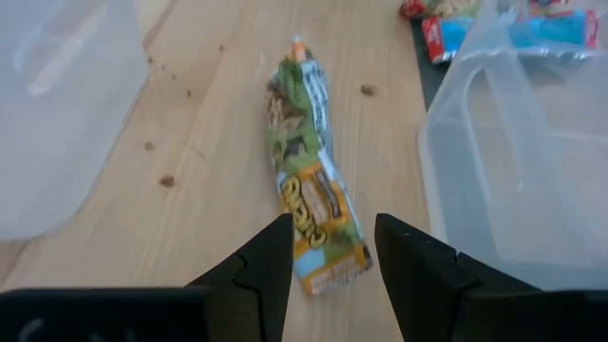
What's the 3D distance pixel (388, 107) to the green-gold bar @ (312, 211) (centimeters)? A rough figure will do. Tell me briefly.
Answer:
A straight line from pixel (388, 107) to the green-gold bar @ (312, 211) would be 10 cm long.
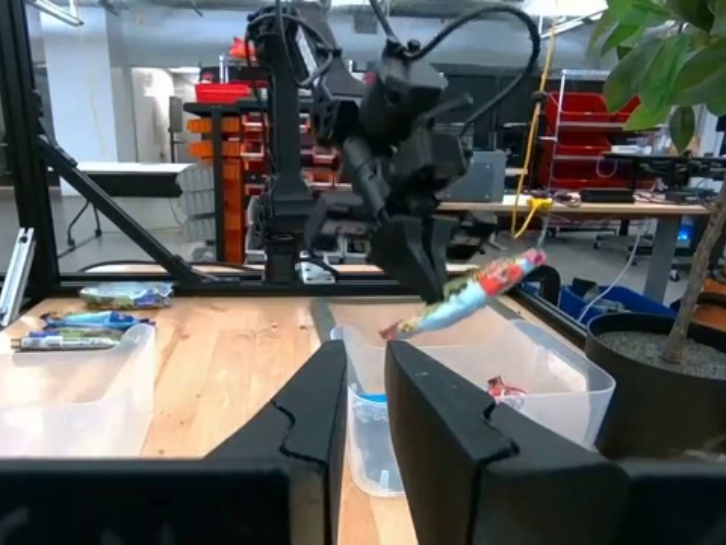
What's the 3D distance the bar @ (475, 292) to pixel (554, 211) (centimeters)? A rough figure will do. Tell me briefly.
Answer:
A straight line from the bar @ (475, 292) to pixel (554, 211) would be 220 cm long.
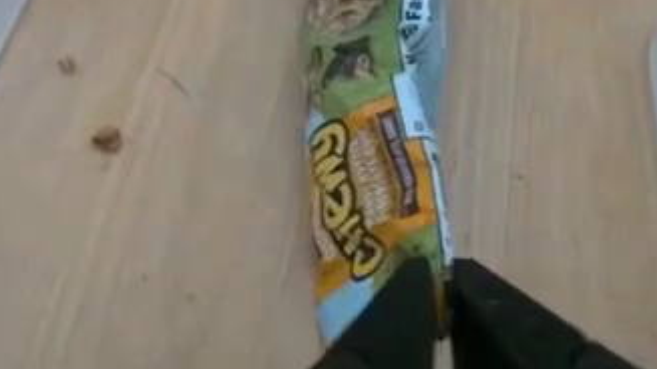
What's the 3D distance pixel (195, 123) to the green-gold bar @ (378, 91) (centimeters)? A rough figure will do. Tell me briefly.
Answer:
A straight line from pixel (195, 123) to the green-gold bar @ (378, 91) would be 5 cm long.
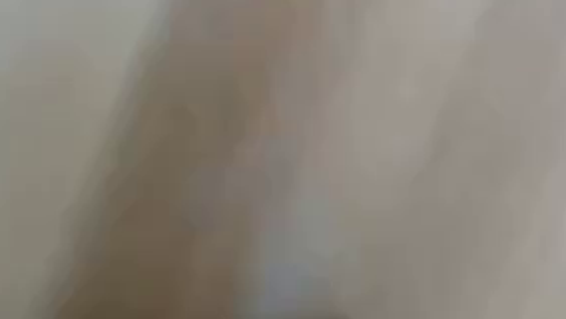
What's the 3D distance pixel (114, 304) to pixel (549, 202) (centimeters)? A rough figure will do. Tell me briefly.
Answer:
A straight line from pixel (114, 304) to pixel (549, 202) would be 7 cm long.
